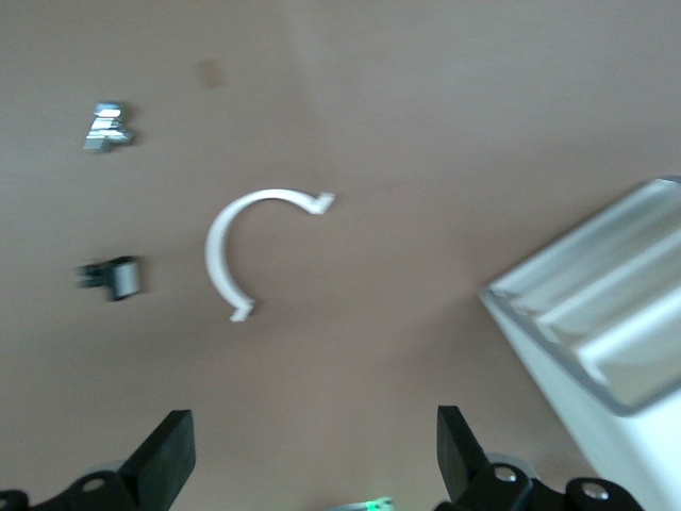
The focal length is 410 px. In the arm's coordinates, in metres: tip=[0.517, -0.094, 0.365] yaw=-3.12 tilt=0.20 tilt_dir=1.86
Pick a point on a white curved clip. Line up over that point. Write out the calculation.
White curved clip: at (315, 207)
Spot straight below the gripper: (318, 227)
Error right in the picture ≈ -0.003 m
Error up in the picture ≈ 0.029 m
Picture right, in the arm's axes = (cos(yaw), sin(yaw)) = (cos(-3.12), sin(-3.12)) = (-1.000, -0.022)
Picture up, in the arm's axes = (-sin(yaw), cos(yaw)) = (0.022, -1.000)
Move = error right · picture right + error up · picture up = -0.003 · (-1.000, -0.022) + 0.029 · (0.022, -1.000) = (0.004, -0.029) m
Target = tip + move = (0.517, -0.094) + (0.004, -0.029) = (0.521, -0.123) m
Length of the move = √(0.004² + (-0.029)²) = 0.029 m
Lined up already (within 0.02 m)? 0.029 ≥ 0.02, so no
